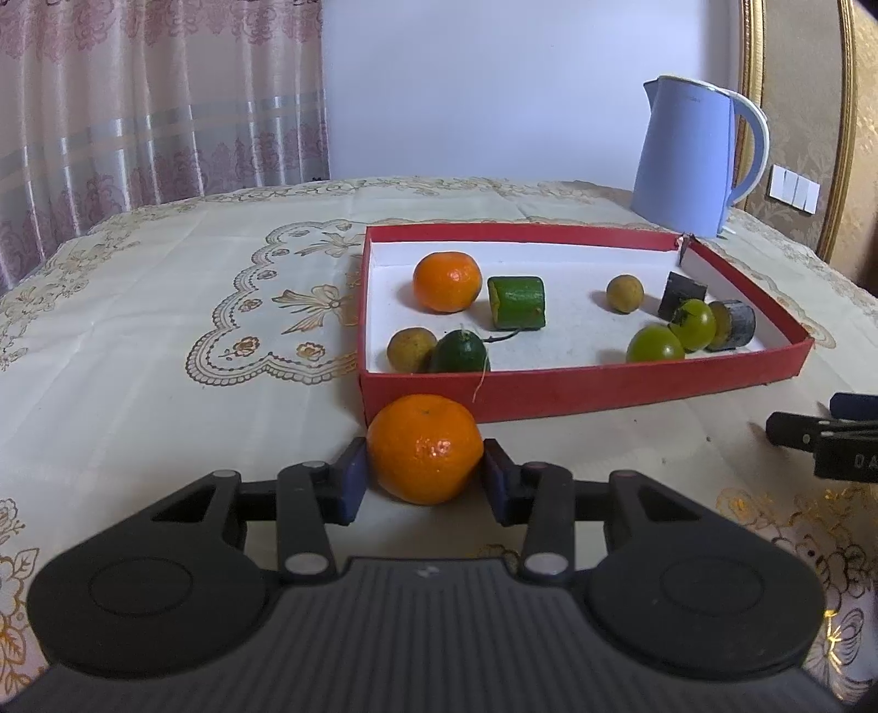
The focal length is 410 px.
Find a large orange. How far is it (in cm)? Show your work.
Position in the image: (425, 441)
Edges: (374, 419), (470, 474)
Span in the image = sqrt((470 - 374)**2 + (474 - 419)**2) = 111 px
Real span ~ 3.9 cm
Distance from the camera = focal length * real span / span in the image = 410 * 3.9 / 111 = 14.4 cm
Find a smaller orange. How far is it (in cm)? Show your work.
Position in the image: (446, 281)
Edges: (447, 252), (447, 312)
Span in the image = 312 - 252 = 60 px
Real span ~ 3.9 cm
Distance from the camera = focal length * real span / span in the image = 410 * 3.9 / 60 = 26.6 cm
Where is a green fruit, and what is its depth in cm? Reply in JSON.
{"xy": [653, 343], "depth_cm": 19.4}
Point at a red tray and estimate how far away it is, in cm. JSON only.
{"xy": [571, 389], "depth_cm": 17.6}
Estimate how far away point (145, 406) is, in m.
0.19
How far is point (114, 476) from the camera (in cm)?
14.5
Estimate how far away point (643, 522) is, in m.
0.07
